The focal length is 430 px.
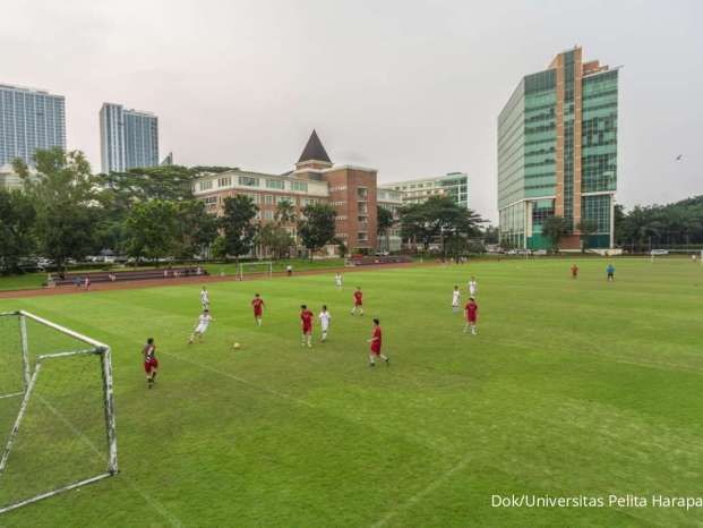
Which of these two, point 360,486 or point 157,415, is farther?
point 157,415

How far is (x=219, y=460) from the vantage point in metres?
8.08

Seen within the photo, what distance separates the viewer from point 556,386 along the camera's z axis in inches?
475

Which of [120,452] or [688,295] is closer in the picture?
[120,452]

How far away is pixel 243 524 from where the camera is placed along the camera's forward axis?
6220mm

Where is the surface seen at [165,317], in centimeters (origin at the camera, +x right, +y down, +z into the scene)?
(-1059, 308, 2445)

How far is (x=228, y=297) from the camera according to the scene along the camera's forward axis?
1336 inches

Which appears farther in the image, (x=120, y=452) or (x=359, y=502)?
(x=120, y=452)

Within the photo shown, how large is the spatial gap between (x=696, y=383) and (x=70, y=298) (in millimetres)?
40176

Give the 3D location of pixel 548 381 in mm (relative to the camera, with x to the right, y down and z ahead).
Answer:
(5695, 3397, 12552)

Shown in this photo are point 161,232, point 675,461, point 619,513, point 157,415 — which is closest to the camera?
point 619,513

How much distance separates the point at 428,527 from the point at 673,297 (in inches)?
1259

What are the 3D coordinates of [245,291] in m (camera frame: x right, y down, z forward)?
(-9.41, 2.47, 37.97)

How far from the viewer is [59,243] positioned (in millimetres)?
51938

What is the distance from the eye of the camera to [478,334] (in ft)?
62.1

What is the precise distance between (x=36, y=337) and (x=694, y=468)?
76.1 ft

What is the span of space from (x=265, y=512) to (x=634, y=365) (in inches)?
511

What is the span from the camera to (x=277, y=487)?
7.13m

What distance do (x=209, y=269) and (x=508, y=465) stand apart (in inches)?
2568

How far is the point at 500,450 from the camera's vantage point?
8.34 metres

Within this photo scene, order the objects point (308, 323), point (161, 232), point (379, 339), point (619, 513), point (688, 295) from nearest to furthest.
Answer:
point (619, 513) < point (379, 339) < point (308, 323) < point (688, 295) < point (161, 232)

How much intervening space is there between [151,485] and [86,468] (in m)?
1.68

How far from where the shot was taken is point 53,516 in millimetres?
6551
